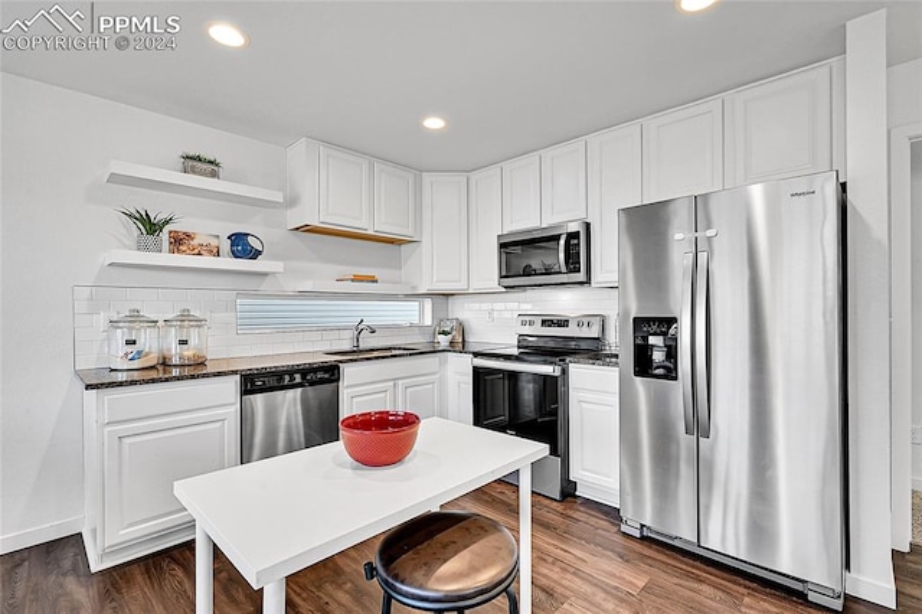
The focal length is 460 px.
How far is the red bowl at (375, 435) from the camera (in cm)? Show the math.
Edges: (339, 431), (419, 431)
Actual size ≈ 21.8 cm
Size in pixels = 419 - 339 = 80 px
Depth = focal length * actual size / size in pixels = 460 * 21.8 / 80 = 125.3 cm
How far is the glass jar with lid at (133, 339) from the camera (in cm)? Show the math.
Edges: (134, 308), (133, 370)
Actual size ≈ 33.4 cm
Size in pixels = sqrt((134 - 133)^2 + (370 - 308)^2) = 62 px
Depth = focal length * actual size / size in pixels = 460 * 33.4 / 62 = 247.8 cm
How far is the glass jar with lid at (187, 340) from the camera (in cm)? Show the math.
Edges: (185, 308), (185, 366)
Actual size ≈ 34.5 cm
Size in pixels = 366 - 308 = 58 px
Depth = focal length * actual size / size in pixels = 460 * 34.5 / 58 = 273.6 cm
